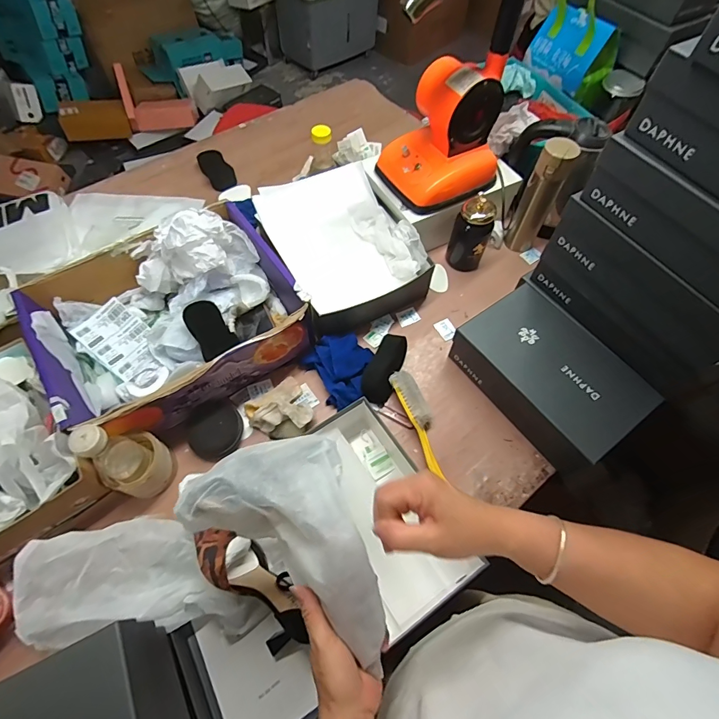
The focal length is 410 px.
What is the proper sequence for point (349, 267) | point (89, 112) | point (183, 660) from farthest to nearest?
point (89, 112) → point (349, 267) → point (183, 660)

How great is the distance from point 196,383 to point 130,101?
2149mm

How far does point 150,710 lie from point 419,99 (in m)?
0.983

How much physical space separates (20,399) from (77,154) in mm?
2079

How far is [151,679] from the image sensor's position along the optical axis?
43.7 centimetres

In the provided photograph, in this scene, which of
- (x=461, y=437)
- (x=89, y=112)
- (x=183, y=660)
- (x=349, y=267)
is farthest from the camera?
(x=89, y=112)

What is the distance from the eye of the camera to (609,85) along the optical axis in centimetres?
96.3

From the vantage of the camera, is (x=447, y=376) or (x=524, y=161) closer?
(x=447, y=376)

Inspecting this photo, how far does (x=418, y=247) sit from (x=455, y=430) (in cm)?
36.2

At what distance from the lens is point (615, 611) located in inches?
13.10

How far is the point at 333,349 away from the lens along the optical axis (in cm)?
74.0

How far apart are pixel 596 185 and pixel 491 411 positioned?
395 millimetres

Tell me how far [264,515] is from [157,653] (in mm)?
257

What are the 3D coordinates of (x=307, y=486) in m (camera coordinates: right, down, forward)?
(-0.052, 0.127, 0.405)

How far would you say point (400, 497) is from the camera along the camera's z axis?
13.99 inches

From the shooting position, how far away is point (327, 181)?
0.864 metres

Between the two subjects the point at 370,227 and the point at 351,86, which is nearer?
the point at 370,227

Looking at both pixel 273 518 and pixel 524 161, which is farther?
pixel 524 161

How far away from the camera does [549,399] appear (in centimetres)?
64.0

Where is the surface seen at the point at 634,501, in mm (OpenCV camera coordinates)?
(785, 406, 1159)

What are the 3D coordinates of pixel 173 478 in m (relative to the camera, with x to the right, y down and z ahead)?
(-0.311, 0.199, 0.677)

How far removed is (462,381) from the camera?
77.7 centimetres

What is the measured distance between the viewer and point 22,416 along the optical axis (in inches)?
22.44
